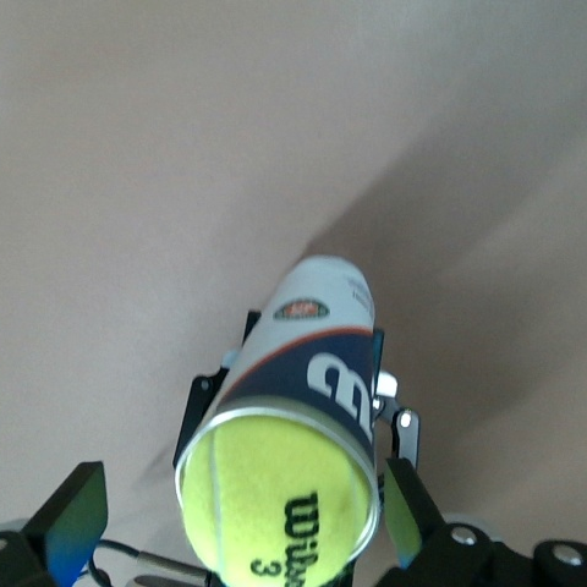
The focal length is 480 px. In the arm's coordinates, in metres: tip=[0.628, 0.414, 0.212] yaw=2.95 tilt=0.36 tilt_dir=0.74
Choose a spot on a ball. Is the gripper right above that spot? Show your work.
Ball: at (281, 506)
Where the gripper would land: (247, 467)
Gap right in the picture: about 0.014 m
Gap up in the picture: about -0.003 m
Picture right, in the arm's axes = (cos(yaw), sin(yaw)) = (cos(2.95), sin(2.95)) = (-0.982, 0.190)
Picture up, in the arm's axes = (-sin(yaw), cos(yaw)) = (-0.190, -0.982)
Move = gap right * picture right + gap up * picture up = 0.014 * (-0.982, 0.190) + (-0.003) * (-0.190, -0.982) = (-0.013, 0.006) m
Target = tip + move = (0.628, 0.414) + (-0.013, 0.006) = (0.615, 0.420) m
Distance to move = sqrt((-0.013)^2 + 0.006^2) = 0.014 m
Lined up (within 0.02 m)? 0.014 < 0.02, so yes
